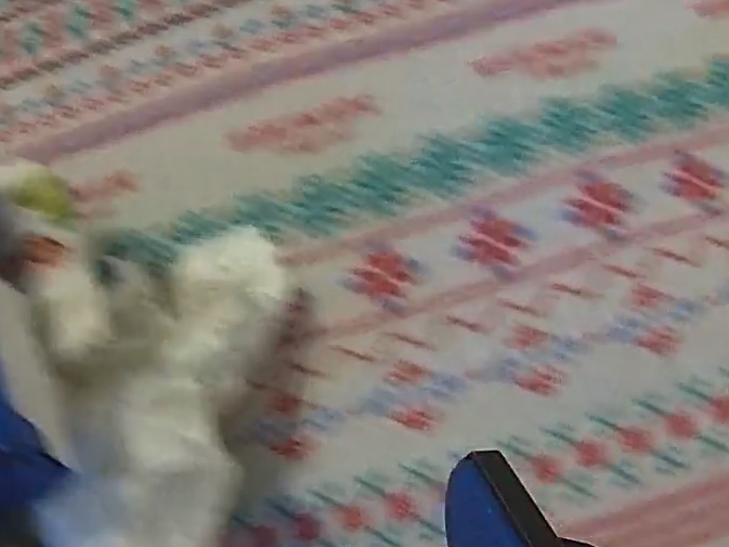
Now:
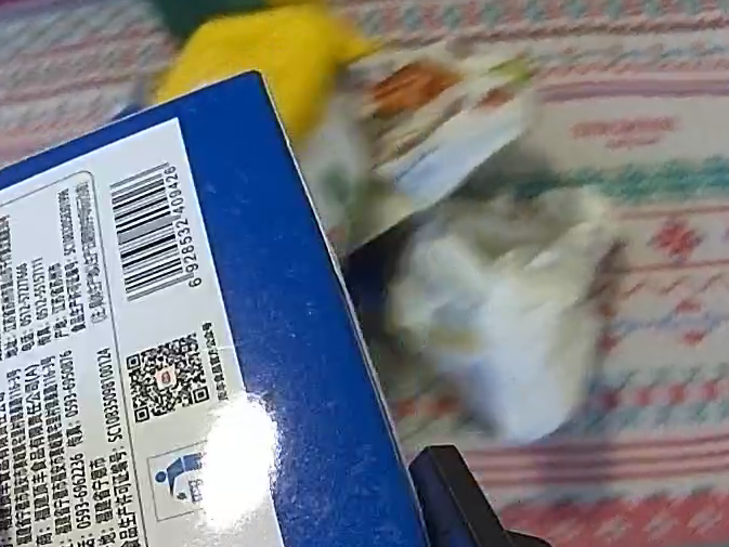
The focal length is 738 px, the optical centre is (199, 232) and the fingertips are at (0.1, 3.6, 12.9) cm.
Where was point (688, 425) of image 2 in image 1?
out of view
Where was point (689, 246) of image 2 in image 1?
[406, 280]
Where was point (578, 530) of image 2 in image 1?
out of view
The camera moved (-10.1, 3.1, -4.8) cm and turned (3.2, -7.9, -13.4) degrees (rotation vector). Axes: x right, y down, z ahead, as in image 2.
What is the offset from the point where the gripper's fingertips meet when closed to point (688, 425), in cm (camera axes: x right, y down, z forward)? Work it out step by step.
Same point in image 1: out of view, so can't triangulate
Estimated depth ≈ 18.9 cm
Right of the camera ≈ 15.3 cm
Down from the camera ≈ 6.0 cm
Offset = (right, down, depth) - fingertips = (15.3, 6.0, 18.9) - (0.1, 3.6, 12.9) = (15.2, 2.4, 6.0) cm
Between the fingers? no
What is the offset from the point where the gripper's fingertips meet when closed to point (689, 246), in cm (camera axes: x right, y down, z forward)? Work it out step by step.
Same point in image 1: (406, 280)
Lens distortion: too large to triangulate
Estimated depth ≈ 21.3 cm
Right of the camera ≈ 16.8 cm
Down from the camera ≈ 0.5 cm
Offset = (right, down, depth) - fingertips = (16.8, 0.5, 21.3) - (0.1, 3.6, 12.9) = (16.7, -3.1, 8.4) cm
Between the fingers? no
